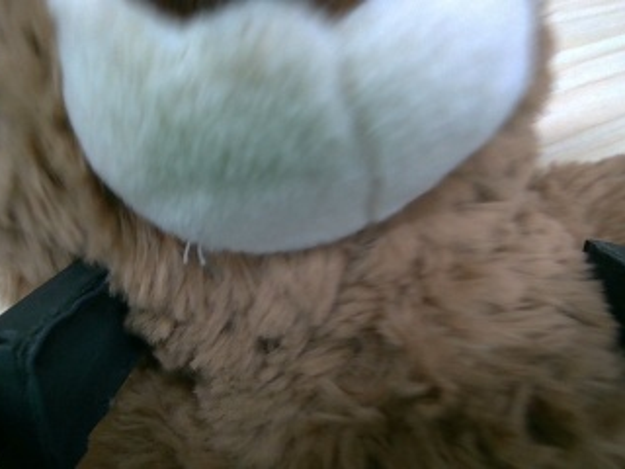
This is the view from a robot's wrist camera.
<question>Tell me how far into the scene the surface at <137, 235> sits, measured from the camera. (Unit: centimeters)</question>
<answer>8.4 centimeters</answer>
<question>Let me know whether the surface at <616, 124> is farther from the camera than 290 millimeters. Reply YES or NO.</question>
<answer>NO</answer>
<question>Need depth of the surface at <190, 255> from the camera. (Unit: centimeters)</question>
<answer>8.7 centimeters</answer>
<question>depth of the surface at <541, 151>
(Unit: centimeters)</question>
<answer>17.6 centimeters</answer>
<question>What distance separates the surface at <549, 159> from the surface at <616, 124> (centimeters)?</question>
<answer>4.0 centimeters</answer>
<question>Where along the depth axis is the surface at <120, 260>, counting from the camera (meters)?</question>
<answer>0.084 meters</answer>
